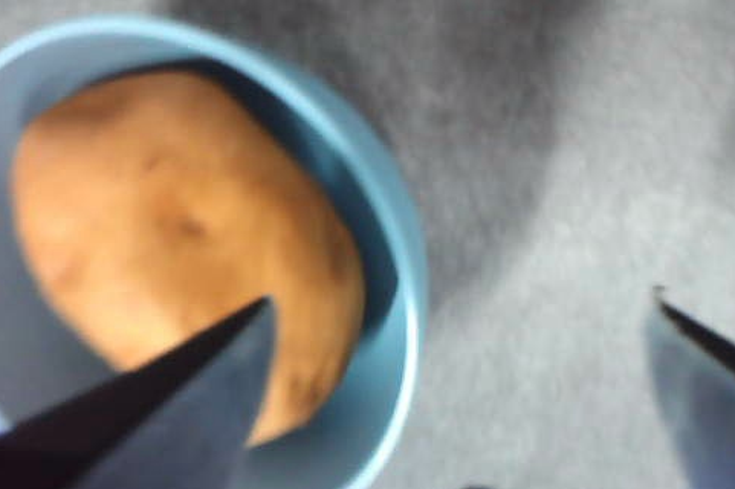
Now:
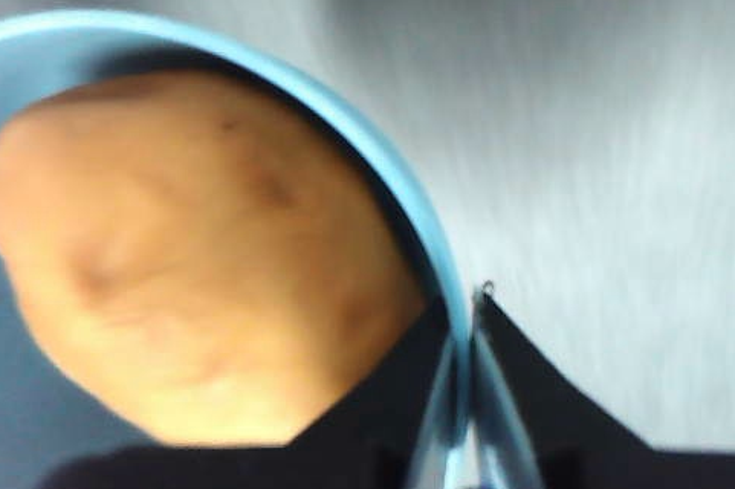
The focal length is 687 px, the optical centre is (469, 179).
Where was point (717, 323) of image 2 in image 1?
[595, 291]
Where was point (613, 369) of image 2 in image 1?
[464, 332]
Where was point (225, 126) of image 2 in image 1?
moved
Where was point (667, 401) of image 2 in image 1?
[521, 379]
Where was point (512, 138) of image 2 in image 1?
[379, 20]
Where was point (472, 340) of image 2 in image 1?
on the gripper
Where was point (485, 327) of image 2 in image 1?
on the gripper
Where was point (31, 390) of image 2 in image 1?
out of view
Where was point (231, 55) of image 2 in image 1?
moved
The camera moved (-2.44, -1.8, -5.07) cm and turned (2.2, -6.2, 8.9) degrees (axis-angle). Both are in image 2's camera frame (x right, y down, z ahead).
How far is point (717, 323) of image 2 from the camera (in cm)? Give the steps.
Match in image 1: (595, 291)
Lens distortion: small
Corrected for the turn = (595, 291) rotated by (-2.2, 6.2, -8.9) degrees = (693, 294)
Parallax in y = 294 - 323 = -29 px
Pixels from centre = 294 - 179 = 115 px
Depth = (focal length * move down - pixels from centre * move ahead) / parallax = (687 * (-1.8) - 115 * (-5.07)) / (-29) = (-1236.6 - (-583.05)) / (-29) = -653.55 / (-29) = 22.5 cm
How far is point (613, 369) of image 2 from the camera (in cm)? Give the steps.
Match in image 1: (464, 332)
Lens distortion: small
Corrected for the turn = (464, 332) rotated by (-2.2, 6.2, -8.9) degrees = (565, 354)
Parallax in x = 565 - 613 = -48 px
Pixels from centre = 565 - 469 = 96 px
Depth = (focal length * move right - pixels from centre * move ahead) / parallax = (687 * (-2.44) - 96 * (-5.07)) / (-48) = (-1676.28 - (-486.72)) / (-48) = -1189.56 / (-48) = 24.8 cm
